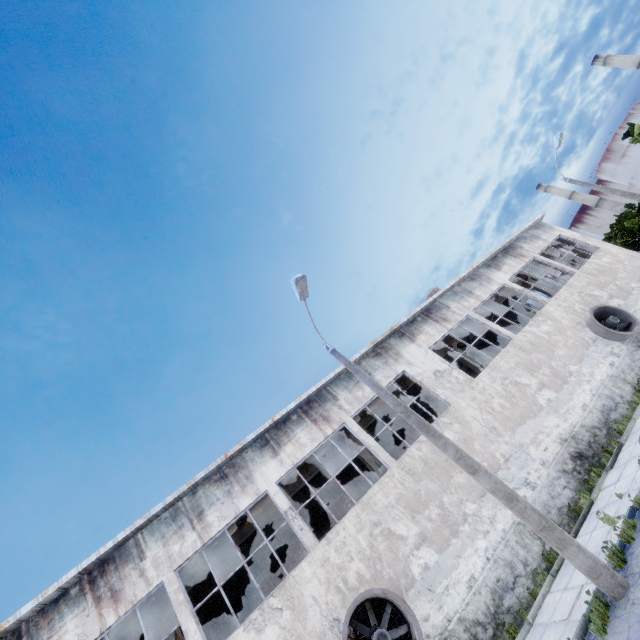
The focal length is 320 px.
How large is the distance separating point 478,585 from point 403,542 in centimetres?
239

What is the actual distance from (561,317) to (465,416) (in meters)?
9.13

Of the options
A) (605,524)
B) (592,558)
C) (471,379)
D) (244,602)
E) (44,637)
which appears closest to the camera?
(592,558)

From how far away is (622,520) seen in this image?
833cm

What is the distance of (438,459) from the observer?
12.7 m

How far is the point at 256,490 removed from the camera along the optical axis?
12211mm

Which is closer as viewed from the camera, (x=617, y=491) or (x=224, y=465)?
(x=617, y=491)

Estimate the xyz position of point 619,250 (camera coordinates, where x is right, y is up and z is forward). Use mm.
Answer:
(20459, 4748, 21859)

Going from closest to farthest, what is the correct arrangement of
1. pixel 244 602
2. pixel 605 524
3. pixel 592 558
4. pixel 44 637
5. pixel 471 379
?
pixel 592 558, pixel 605 524, pixel 44 637, pixel 471 379, pixel 244 602

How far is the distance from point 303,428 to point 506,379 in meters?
9.79

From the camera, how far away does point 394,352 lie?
1659 cm

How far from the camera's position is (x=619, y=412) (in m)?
13.7

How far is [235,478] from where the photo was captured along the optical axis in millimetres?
12562

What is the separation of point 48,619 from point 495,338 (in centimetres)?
3578

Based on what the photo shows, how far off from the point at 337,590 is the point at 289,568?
52.1ft

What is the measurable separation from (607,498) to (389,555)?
7.11m

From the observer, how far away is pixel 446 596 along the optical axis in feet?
32.1

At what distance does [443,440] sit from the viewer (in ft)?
28.3

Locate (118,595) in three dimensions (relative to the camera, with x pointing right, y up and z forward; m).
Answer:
(-6.42, -8.78, 10.20)

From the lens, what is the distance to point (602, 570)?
21.4ft

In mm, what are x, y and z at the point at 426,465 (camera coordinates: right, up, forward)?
(4176, -5705, 12547)

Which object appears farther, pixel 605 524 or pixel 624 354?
pixel 624 354

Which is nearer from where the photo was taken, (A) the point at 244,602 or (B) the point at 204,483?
(B) the point at 204,483
